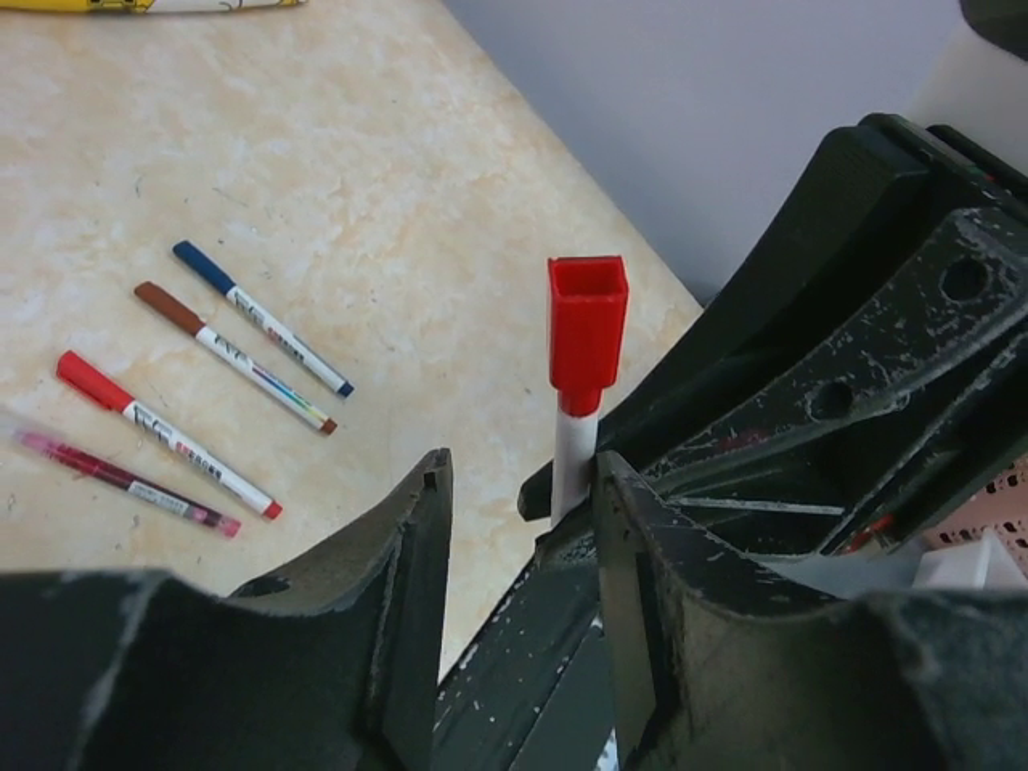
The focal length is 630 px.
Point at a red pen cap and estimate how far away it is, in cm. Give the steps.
Position in the image: (587, 285)
Endpoints: (549, 336), (621, 335)
Apparent size = sqrt((621 - 549)^2 + (336 - 335)^2) = 72 px
Physical size ≈ 1.3 cm
Distance = focal length * physical size / apparent size = 630 * 1.3 / 72 = 11.4 cm
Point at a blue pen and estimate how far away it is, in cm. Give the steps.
Position in the image: (187, 252)
Endpoints: (178, 244), (349, 395)
Apparent size = sqrt((349 - 178)^2 + (395 - 244)^2) = 228 px
Physical size ≈ 14.1 cm
Distance = focal length * physical size / apparent size = 630 * 14.1 / 228 = 39.0 cm
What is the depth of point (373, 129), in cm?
53.8
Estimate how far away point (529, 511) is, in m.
0.173
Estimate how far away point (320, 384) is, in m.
0.415
